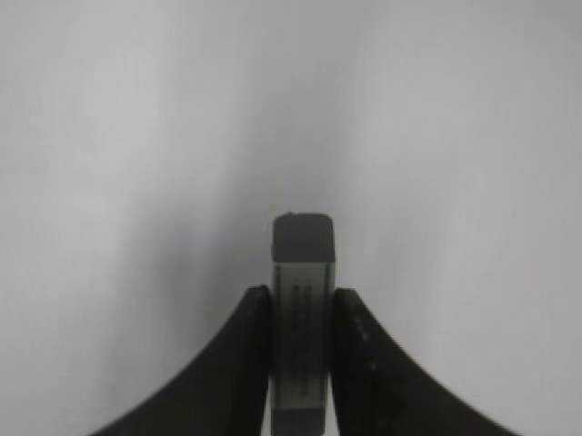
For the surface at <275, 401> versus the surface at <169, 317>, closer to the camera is the surface at <275, 401>.
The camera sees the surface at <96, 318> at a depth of 20.6 centimetres.
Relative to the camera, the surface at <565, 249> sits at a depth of 25.9 centimetres.
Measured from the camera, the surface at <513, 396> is 26.1 centimetres away.
